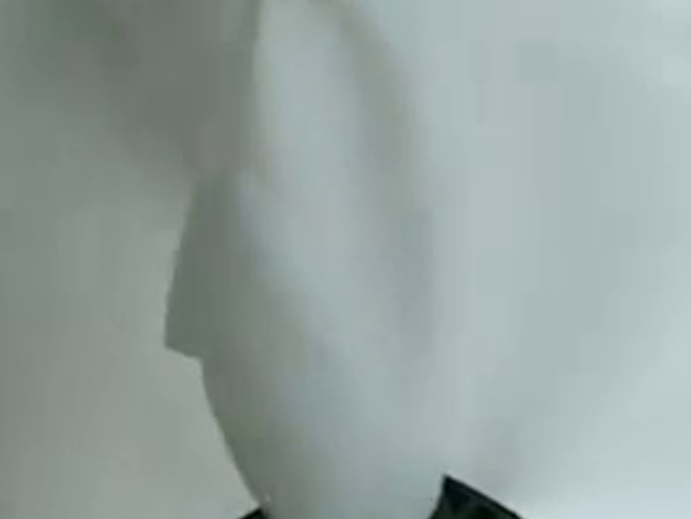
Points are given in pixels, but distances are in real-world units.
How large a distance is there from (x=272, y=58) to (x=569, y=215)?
0.128 ft

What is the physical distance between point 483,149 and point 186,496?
0.197 feet

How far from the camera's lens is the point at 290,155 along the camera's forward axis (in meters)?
0.135

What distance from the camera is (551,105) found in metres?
0.136

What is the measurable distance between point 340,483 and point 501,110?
4.7 cm

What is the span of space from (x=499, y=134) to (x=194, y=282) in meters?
0.041

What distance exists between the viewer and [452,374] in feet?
0.468

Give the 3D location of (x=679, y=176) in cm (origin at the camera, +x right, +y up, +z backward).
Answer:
(4.0, 1.0, -13.7)

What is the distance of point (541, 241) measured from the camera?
14.0cm

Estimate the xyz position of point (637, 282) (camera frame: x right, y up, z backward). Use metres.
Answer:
(0.036, -0.003, -0.141)

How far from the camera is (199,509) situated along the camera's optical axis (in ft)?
0.510

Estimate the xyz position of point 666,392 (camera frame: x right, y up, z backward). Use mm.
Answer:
(40, -17, -145)

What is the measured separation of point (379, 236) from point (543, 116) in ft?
0.078

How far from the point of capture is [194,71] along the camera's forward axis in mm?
137

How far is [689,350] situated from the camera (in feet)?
0.470

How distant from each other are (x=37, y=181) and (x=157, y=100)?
1.8 centimetres

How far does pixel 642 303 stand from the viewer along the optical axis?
14.2 cm

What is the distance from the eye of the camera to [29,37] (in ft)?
0.459
